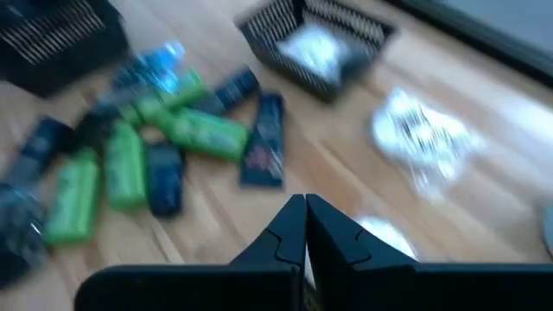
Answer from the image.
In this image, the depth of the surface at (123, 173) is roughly 27.3 cm.
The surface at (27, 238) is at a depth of 25.6 cm.
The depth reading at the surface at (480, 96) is 30.8 cm.
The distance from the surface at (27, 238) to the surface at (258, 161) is 22.6 cm.
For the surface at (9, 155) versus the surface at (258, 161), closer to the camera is the surface at (258, 161).
